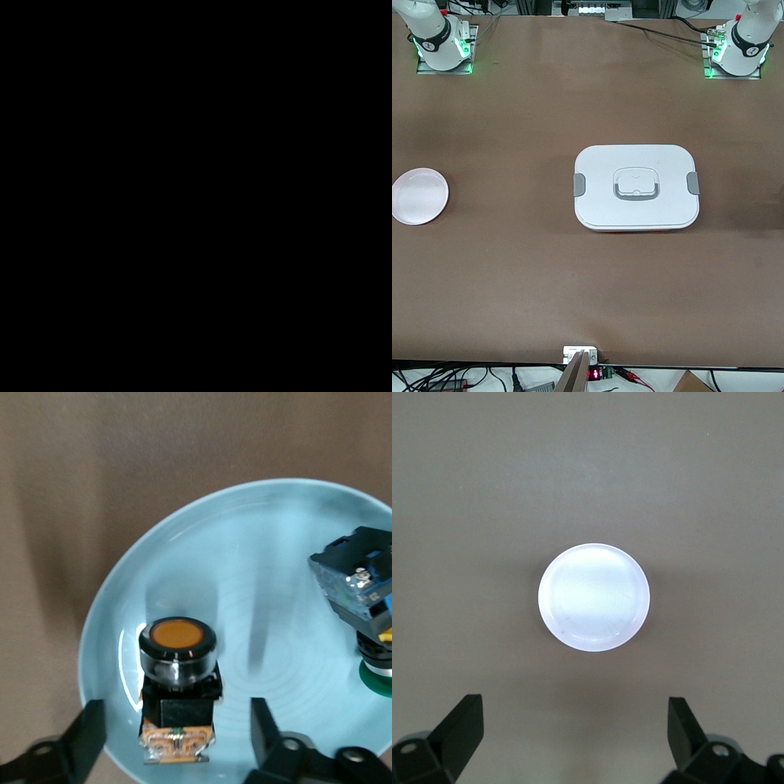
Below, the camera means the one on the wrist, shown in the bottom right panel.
How far past the fingertips, in the pointing direction, is the pink plate at (595,597)? Tell me briefly. 38.0 cm or so.
what's the side-to-side gap from the fingers to the pink plate at (595,597)
Tell me briefly. 0.7 cm right to line up with the pink plate at (595,597).
How far is the pink plate at (595,597) displaced vertically from the end effector's aim, in the end effector frame? Tell me briefly. That's 0.2 cm up, gripper frame.
